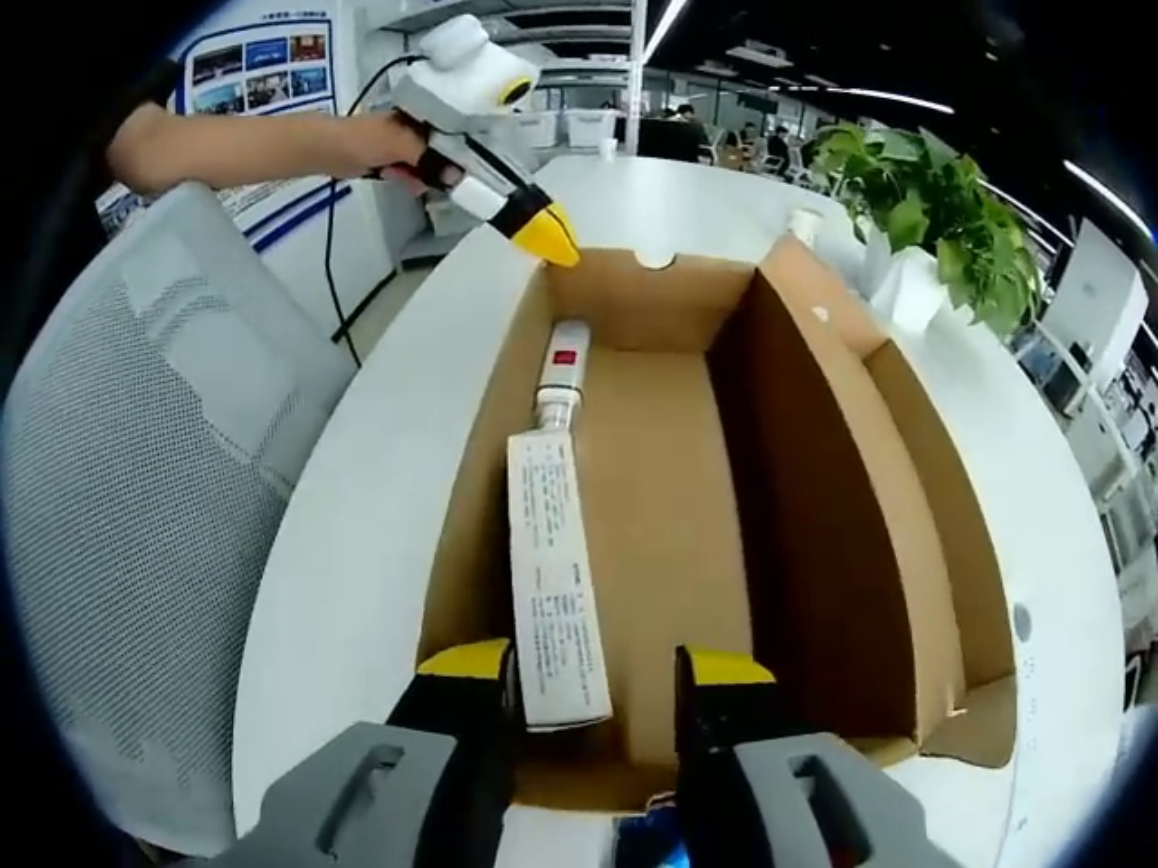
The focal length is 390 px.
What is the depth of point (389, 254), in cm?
187.1
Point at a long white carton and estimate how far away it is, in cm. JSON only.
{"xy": [556, 622], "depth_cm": 11.5}
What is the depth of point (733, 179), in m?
0.959
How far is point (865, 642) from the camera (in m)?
0.106
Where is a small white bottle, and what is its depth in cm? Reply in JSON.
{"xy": [565, 366], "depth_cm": 24.3}
